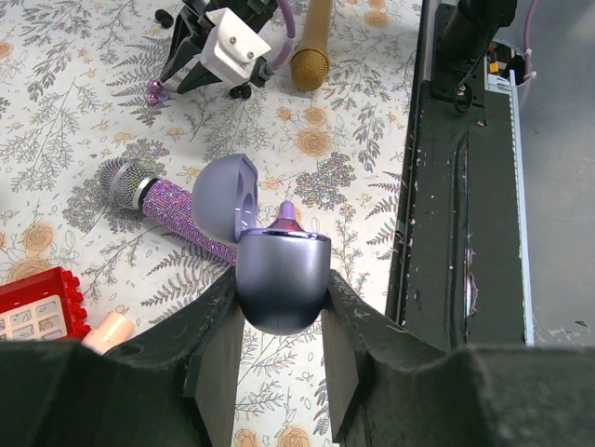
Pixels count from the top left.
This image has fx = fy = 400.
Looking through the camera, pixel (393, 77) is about 54.3 cm away.
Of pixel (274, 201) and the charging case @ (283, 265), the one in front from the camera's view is the charging case @ (283, 265).
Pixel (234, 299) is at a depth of 11.8 cm.
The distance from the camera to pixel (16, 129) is 44.1 cm.
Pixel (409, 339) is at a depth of 8.3 cm.
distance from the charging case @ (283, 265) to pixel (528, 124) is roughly 53.3 cm
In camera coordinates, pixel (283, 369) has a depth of 35.2 cm.
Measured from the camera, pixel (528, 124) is 52.3 cm away.
